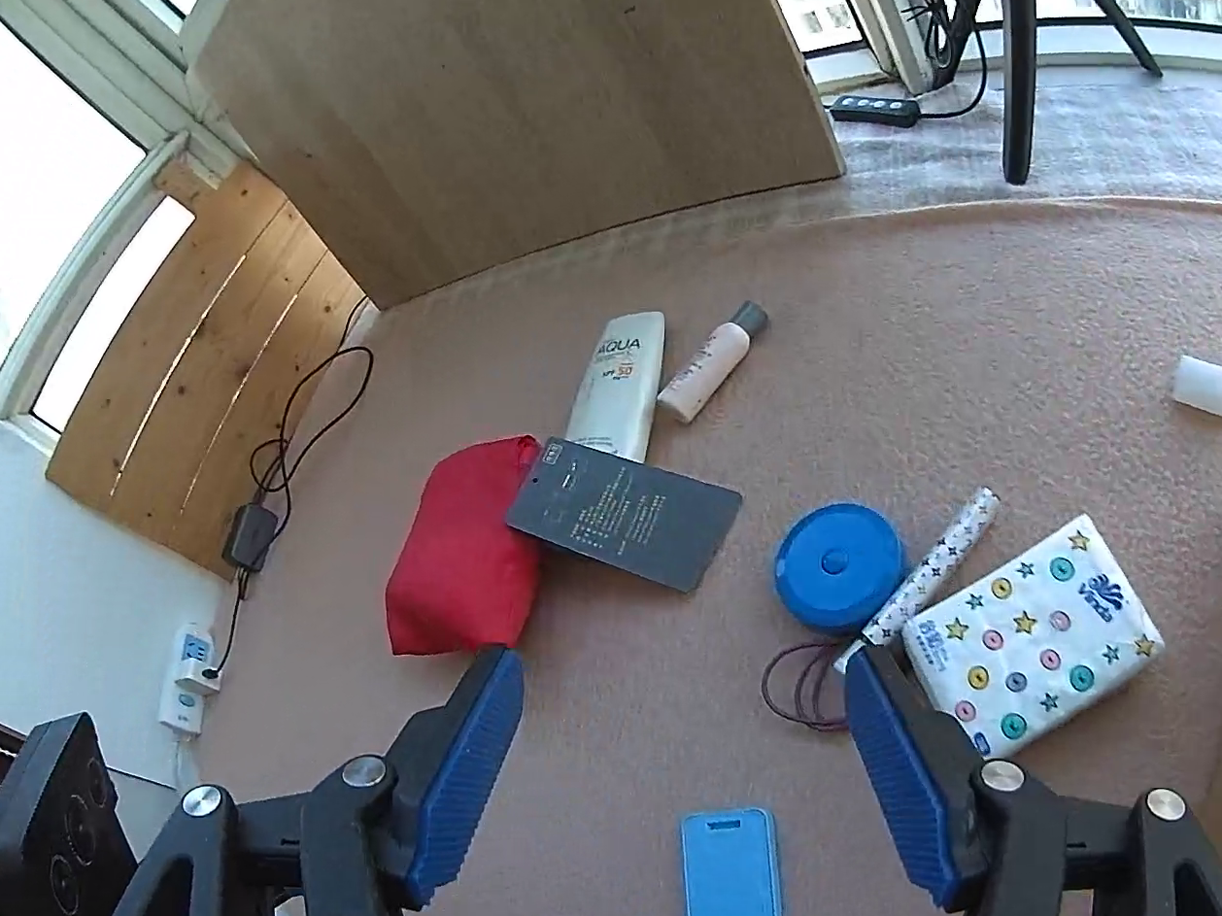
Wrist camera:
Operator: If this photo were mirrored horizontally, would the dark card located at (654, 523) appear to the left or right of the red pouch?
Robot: Left
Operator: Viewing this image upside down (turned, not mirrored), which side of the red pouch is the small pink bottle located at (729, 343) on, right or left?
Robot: Left
